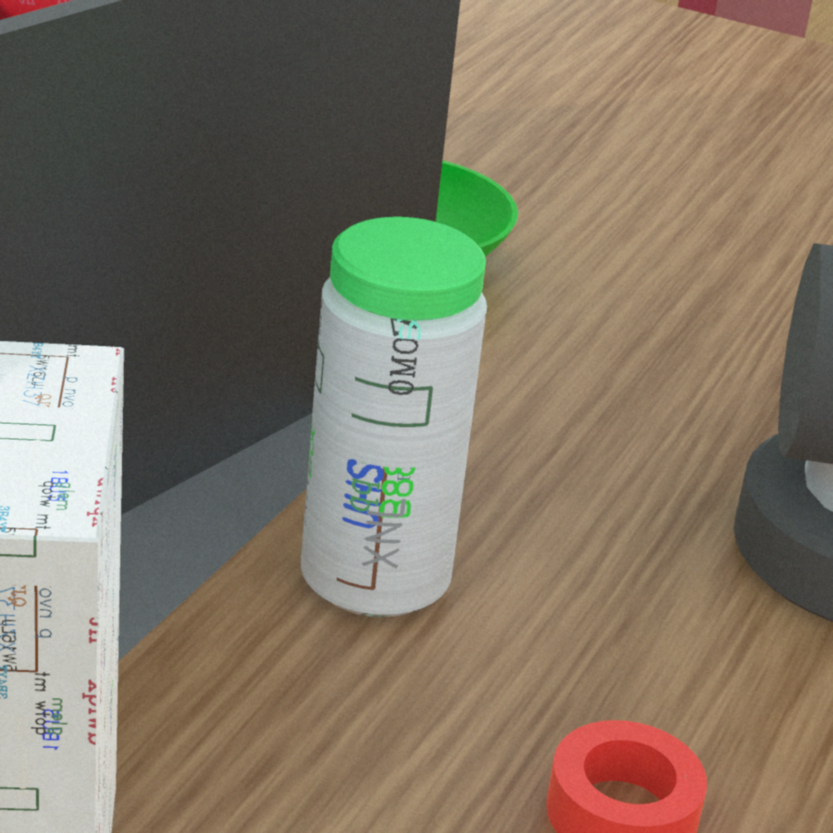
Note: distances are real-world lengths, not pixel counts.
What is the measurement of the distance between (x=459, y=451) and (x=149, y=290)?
137mm

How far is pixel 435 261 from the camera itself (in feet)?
2.240

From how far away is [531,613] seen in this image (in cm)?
75.7

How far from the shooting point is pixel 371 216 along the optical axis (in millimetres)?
842

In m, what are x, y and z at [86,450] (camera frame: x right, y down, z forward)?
(-0.088, 0.009, 0.513)

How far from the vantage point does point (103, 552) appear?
50.7 centimetres

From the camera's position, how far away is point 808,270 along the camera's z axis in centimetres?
77.5

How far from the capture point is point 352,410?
694mm

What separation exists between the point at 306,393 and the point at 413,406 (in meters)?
0.176

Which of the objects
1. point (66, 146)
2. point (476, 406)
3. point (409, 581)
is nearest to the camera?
point (66, 146)

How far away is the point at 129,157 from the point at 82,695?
26.1 centimetres

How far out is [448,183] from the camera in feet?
3.410

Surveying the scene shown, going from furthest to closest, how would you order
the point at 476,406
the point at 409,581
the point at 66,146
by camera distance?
the point at 476,406, the point at 409,581, the point at 66,146

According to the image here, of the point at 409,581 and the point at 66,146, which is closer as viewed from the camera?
the point at 66,146

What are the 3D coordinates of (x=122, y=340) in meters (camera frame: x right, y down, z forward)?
(-0.113, -0.029, 0.743)

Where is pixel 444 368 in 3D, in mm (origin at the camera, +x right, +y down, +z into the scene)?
(10, -17, 685)

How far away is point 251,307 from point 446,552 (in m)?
0.140

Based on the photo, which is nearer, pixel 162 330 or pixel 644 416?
pixel 162 330

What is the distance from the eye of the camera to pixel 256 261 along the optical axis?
2.591ft

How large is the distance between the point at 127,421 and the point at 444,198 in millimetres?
325

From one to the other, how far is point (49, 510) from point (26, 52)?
0.709 ft

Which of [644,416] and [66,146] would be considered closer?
[66,146]

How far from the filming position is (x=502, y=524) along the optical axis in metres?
0.808
